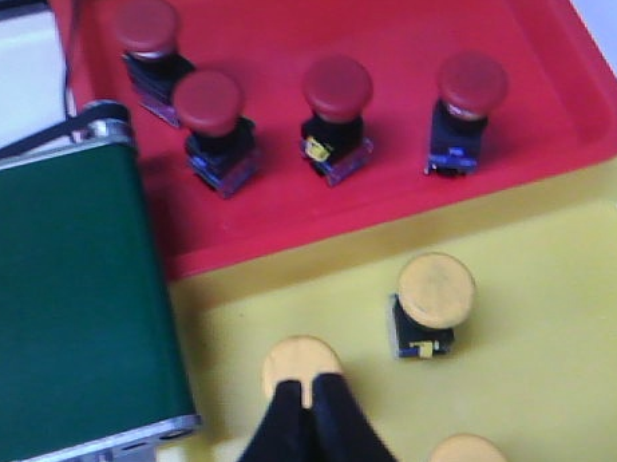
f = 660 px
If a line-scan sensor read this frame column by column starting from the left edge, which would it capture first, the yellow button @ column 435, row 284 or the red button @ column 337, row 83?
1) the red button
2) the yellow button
1
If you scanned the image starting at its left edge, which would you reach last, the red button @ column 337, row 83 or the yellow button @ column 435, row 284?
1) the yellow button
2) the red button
1
